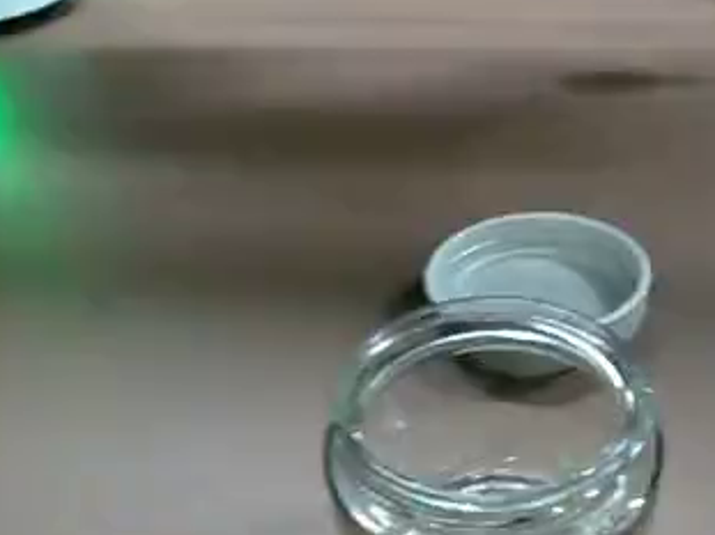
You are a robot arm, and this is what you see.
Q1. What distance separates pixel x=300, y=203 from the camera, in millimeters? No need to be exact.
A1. ~447 mm

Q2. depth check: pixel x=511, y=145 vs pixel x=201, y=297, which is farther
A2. Pixel x=511, y=145

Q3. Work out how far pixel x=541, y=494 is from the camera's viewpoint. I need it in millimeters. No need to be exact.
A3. ~202 mm

